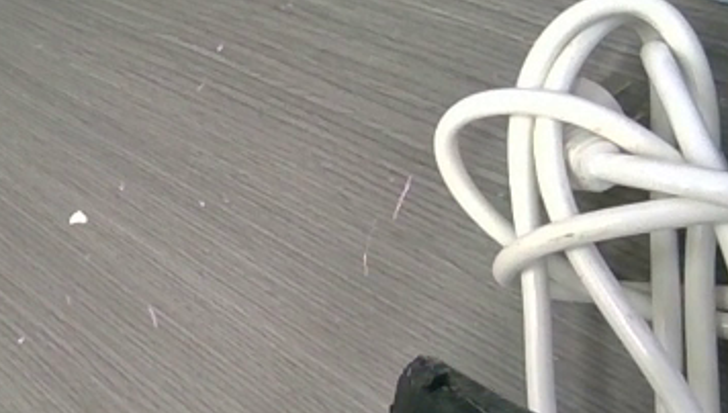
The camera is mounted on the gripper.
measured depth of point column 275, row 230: 34 centimeters
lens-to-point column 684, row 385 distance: 22 centimeters
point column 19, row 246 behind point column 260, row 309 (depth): 6 centimeters
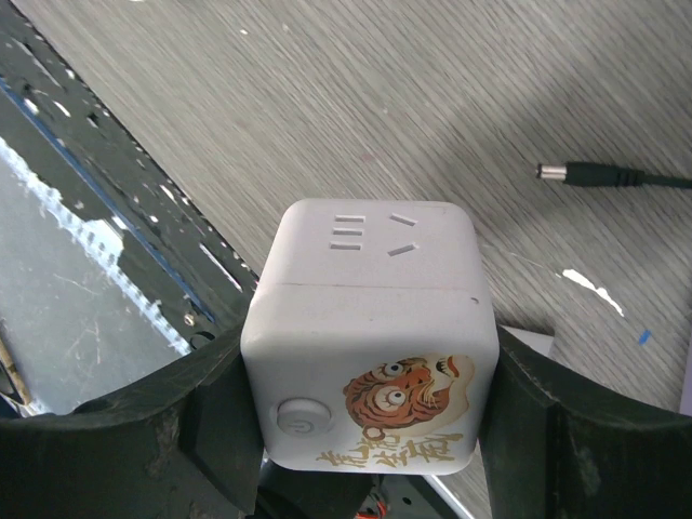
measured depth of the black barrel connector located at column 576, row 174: 16 centimeters
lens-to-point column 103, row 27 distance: 26 centimeters
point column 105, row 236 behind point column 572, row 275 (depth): 16 centimeters
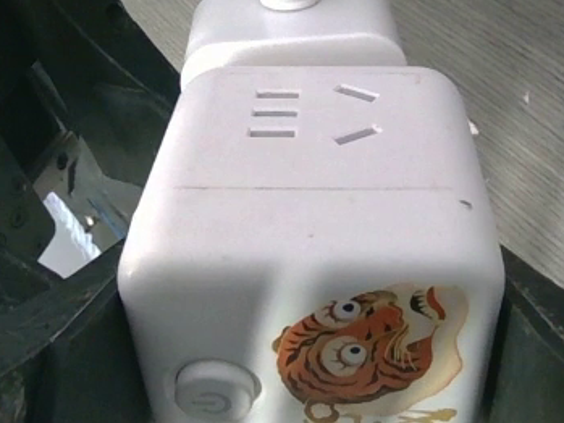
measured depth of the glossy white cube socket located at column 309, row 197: 10 centimeters
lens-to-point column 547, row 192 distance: 21 centimeters
